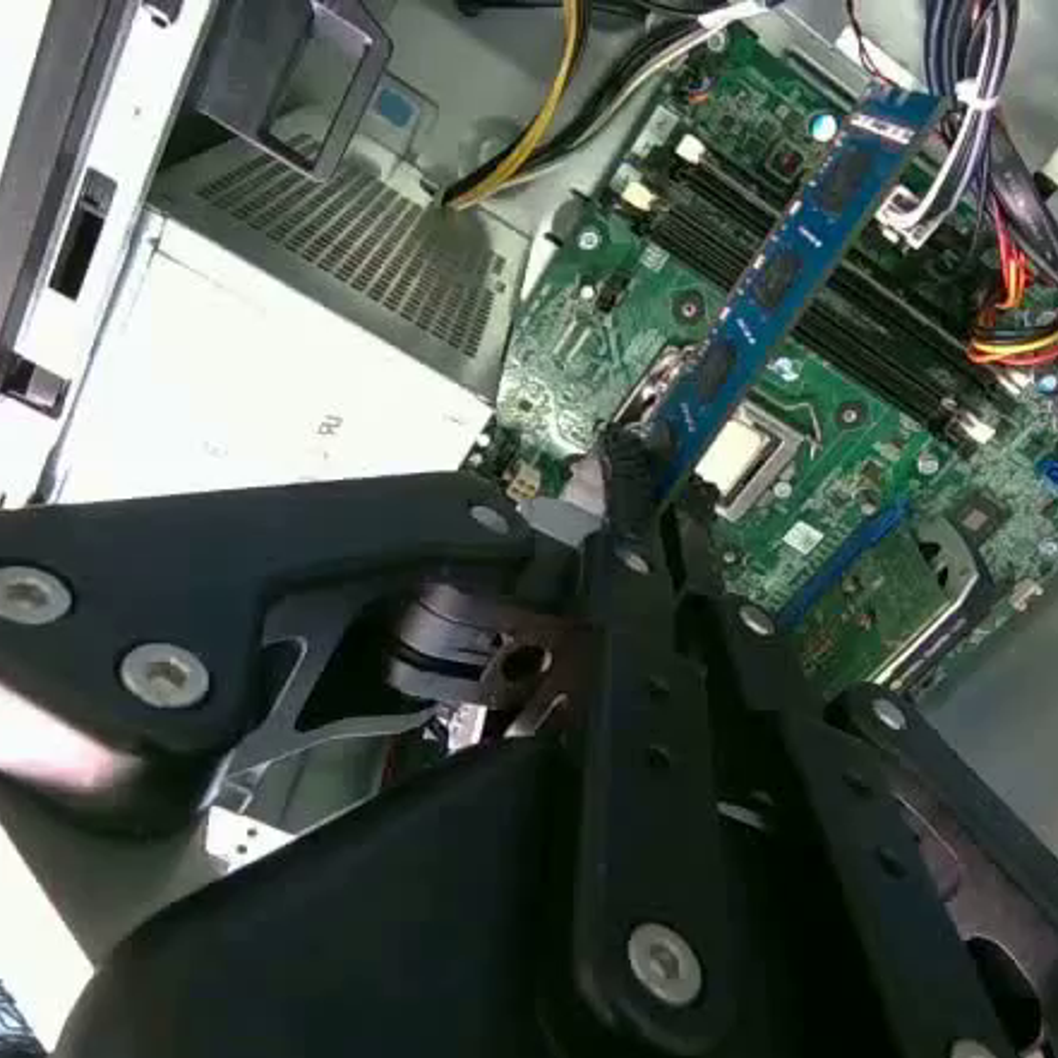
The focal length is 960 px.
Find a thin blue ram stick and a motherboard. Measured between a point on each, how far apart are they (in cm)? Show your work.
Thin blue ram stick: at (879, 137), depth ~ 14.4 cm
Motherboard: at (912, 490), depth ~ 37.4 cm
Gap in the image plane ~ 9.4 cm
Depth gap = 37.4 - 14.4 = 23.0 cm
Straight-line distance = sqrt(gap in the image plane**2 + depth gap**2) = sqrt(9.4**2 + 23.0**2) = 24.8 cm
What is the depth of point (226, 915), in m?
0.060
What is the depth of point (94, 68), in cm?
16.5
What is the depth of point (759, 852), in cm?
8.9
